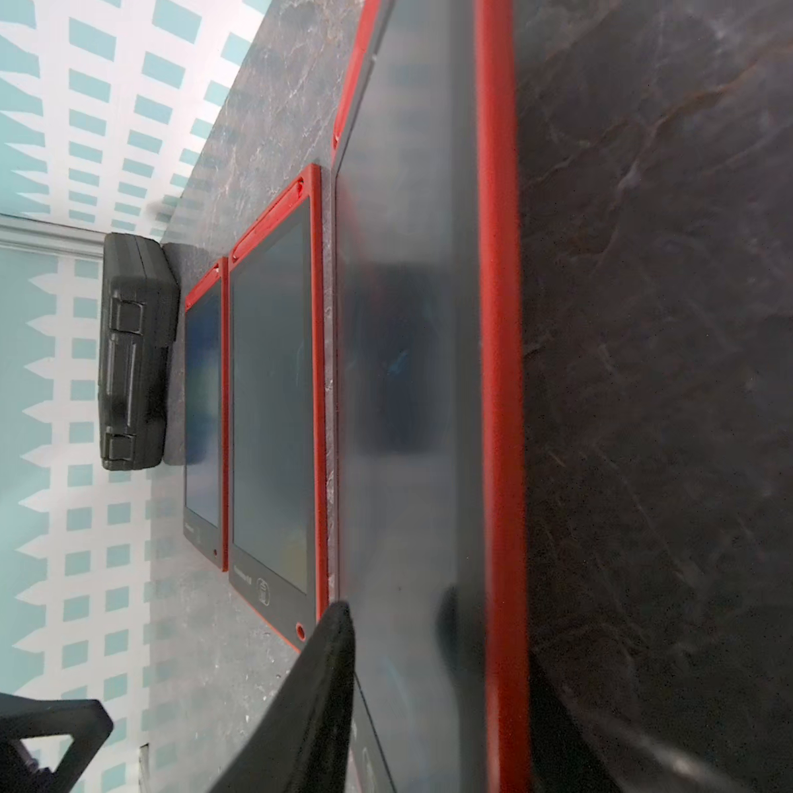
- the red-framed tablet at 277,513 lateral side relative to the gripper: Left
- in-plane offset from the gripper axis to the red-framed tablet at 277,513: 8 cm left, then 8 cm down
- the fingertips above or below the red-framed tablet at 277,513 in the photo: Below
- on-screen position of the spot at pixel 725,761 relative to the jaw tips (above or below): Below
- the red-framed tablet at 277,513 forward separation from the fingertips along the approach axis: 13 cm
